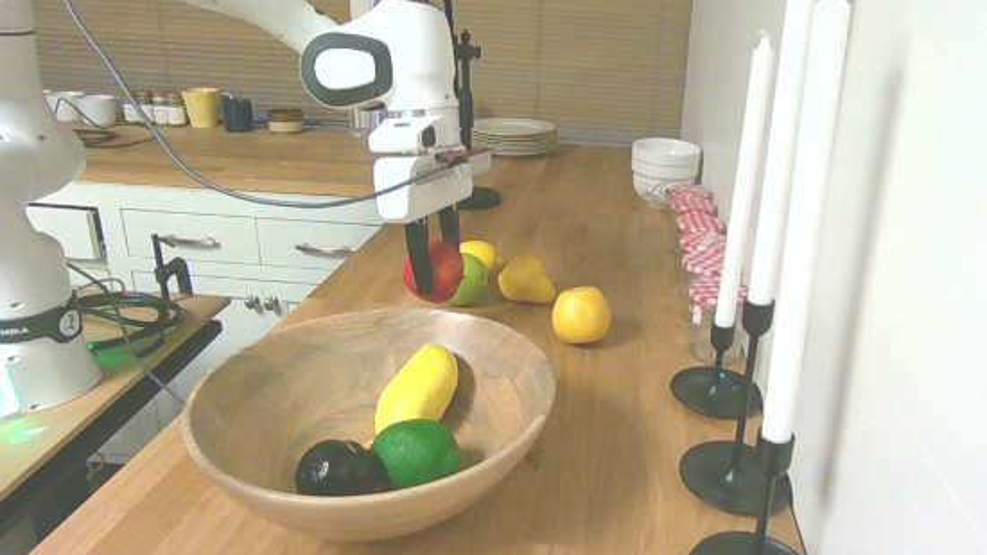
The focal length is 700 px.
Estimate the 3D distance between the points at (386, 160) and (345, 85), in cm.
10.1
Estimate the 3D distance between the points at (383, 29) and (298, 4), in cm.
17.3
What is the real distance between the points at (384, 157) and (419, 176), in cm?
4.6
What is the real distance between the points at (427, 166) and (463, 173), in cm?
9.7
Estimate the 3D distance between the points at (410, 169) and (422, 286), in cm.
15.9
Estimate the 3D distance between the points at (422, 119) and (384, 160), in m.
0.07
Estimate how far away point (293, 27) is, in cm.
89.8
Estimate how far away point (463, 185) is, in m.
0.93
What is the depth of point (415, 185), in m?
0.80
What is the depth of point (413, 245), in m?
0.84
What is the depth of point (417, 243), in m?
0.84
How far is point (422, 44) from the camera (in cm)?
80.1
